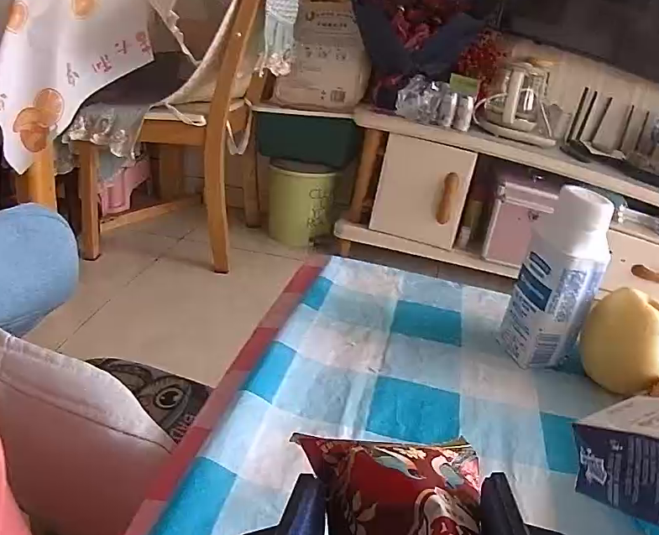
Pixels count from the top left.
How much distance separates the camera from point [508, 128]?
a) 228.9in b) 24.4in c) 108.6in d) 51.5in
d) 51.5in
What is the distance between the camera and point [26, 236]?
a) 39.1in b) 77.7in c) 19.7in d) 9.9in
c) 19.7in
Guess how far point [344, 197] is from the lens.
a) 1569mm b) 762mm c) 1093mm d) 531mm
a) 1569mm
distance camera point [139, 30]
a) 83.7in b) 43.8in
b) 43.8in
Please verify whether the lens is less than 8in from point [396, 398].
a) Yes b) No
b) No
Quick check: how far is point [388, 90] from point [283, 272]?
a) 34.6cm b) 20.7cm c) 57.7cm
c) 57.7cm
